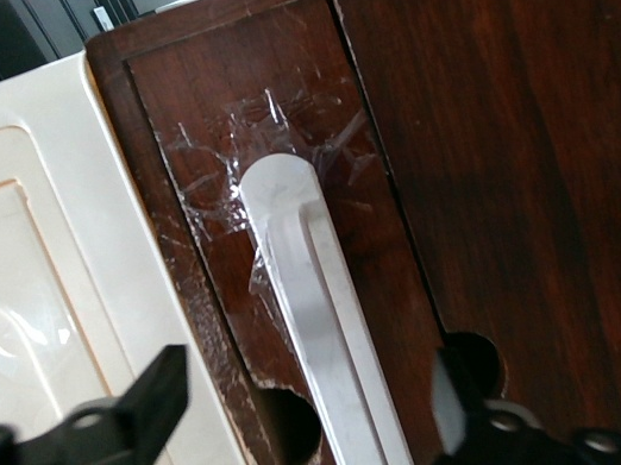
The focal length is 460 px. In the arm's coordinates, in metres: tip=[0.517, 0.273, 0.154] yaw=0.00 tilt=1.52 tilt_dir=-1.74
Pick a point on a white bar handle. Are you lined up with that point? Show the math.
White bar handle: at (319, 297)
Spot straight below the gripper: (309, 332)
Offset right in the image ≈ -0.012 m, after correcting for the viewing angle (in raw pixels, the point is right of the landing spot)
Offset up in the image ≈ 0.004 m
Image right, in the arm's axes = (cos(yaw), sin(yaw)) = (cos(0.00), sin(0.00)) = (1.000, 0.000)
Image up, in the arm's axes = (-sin(yaw), cos(yaw)) = (0.000, 1.000)
Move = offset right × image right + offset up × image up = -0.012 × (1.000, 0.000) + 0.004 × (0.000, 1.000) = (-0.012, 0.004) m
Target = tip + move = (0.517, 0.273) + (-0.012, 0.004) = (0.505, 0.277) m
Length of the move = √((-0.012)² + 0.004²) = 0.013 m
Lined up (within 0.02 m)? 0.013 < 0.02, so yes
